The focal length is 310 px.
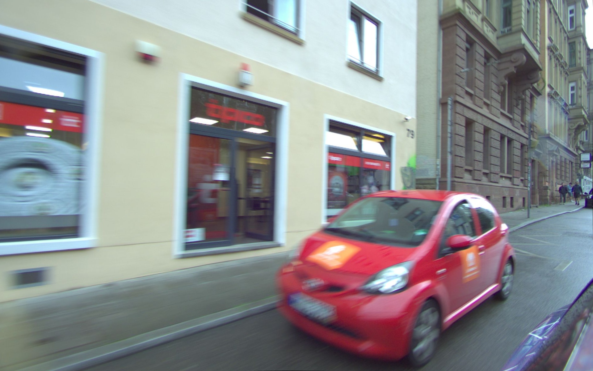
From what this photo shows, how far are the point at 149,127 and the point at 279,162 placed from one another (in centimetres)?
267

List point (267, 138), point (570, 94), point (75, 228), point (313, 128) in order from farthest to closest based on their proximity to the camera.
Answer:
point (570, 94) > point (313, 128) > point (267, 138) > point (75, 228)

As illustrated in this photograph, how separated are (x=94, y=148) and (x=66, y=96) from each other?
0.72m

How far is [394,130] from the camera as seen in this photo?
360 inches

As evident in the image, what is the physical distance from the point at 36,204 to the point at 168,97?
225 centimetres

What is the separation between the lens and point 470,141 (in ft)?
44.2

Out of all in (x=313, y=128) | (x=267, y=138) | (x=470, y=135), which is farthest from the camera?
(x=470, y=135)

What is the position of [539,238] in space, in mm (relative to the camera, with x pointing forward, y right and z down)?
(8635, 6960, 1542)

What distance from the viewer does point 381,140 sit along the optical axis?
1042 centimetres

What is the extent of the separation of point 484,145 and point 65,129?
16201mm

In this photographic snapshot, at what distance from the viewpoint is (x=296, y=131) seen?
664 centimetres

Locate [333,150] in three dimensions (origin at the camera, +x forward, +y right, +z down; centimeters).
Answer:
(746, 100, -73)

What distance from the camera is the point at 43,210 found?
3.89m

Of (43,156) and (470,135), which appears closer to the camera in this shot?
(43,156)

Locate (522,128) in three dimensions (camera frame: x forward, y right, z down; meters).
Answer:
(17.82, 13.37, -3.01)

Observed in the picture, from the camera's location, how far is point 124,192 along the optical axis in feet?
14.7

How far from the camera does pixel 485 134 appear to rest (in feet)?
45.5

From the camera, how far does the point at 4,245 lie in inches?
141

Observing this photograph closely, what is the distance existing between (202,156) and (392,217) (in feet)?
24.1

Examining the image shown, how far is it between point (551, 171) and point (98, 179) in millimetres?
28506

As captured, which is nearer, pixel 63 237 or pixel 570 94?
pixel 63 237

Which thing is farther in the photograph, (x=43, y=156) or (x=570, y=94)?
(x=570, y=94)

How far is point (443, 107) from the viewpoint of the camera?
12421 millimetres
